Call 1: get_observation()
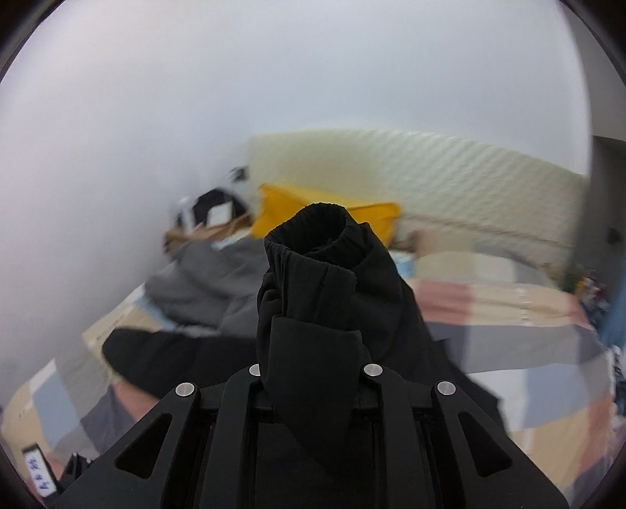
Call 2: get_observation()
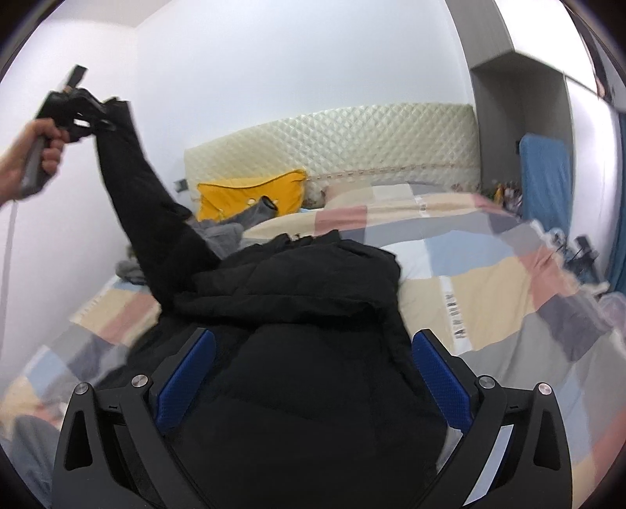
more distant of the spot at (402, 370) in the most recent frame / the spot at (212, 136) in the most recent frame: the spot at (212, 136) in the most recent frame
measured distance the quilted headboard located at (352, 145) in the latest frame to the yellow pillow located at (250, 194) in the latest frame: 0.57 m
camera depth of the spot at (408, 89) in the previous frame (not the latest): 0.77 m
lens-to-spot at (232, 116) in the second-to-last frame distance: 1.19 m
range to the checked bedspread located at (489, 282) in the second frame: 0.42 m
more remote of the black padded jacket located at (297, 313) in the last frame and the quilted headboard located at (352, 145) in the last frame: the quilted headboard
